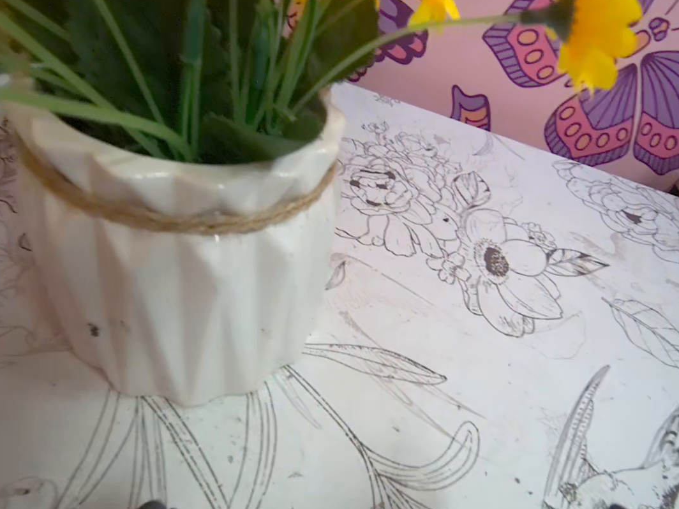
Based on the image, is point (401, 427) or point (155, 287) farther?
point (401, 427)

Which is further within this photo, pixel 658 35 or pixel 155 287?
pixel 658 35

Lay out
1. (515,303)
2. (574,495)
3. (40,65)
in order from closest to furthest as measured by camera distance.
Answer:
(40,65) → (574,495) → (515,303)

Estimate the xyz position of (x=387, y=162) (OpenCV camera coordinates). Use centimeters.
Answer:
(3.3, -5.8, 29.3)

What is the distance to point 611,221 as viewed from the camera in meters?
0.296

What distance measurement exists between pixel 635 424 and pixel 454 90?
30.5cm

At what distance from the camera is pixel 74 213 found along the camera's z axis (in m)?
0.108

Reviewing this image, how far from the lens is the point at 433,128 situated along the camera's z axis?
347 millimetres

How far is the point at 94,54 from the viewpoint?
0.315 feet

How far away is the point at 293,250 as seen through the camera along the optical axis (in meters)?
0.119

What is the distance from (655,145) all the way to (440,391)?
1.147 ft

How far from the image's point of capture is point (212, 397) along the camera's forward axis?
145 mm

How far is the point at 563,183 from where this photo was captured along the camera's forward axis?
325mm

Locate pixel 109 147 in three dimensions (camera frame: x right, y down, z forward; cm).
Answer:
(-4.9, -2.1, 10.1)

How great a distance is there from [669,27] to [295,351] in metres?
0.374

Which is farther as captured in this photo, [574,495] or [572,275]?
[572,275]

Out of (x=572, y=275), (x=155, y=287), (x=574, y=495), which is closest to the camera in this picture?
(x=155, y=287)

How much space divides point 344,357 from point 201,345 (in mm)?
60

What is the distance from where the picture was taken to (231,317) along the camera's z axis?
0.406 feet

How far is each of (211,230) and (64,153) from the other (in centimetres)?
3.2

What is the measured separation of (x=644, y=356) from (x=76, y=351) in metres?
0.247

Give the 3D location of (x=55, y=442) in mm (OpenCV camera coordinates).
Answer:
(-81, 51, 130)

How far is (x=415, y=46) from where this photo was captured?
1.246 feet
